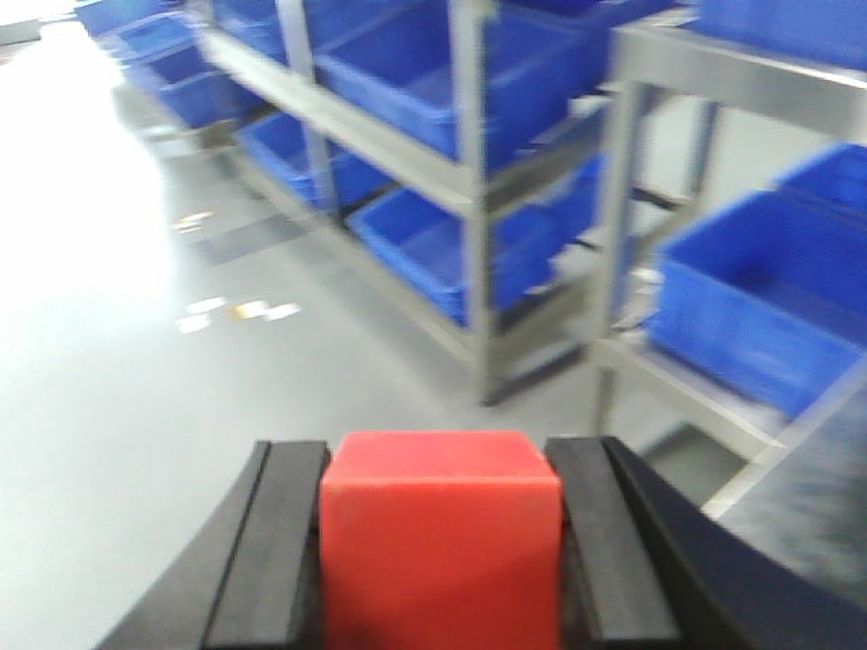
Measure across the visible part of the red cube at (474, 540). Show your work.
Real size ≈ 3.3 cm
Opposite edges: (321, 540), (560, 540)
Size in the image = 560 - 321 = 239 px
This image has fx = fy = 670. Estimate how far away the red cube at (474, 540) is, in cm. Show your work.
Depth = focal length × real size / size in the image = 670 × 3.3 / 239 = 9.3 cm
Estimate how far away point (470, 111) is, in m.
1.118
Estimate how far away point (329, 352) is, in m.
1.695
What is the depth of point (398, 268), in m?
1.581
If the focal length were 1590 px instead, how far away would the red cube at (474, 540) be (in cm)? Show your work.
Depth = focal length × real size / size in the image = 1590 × 3.3 / 239 = 22.0 cm
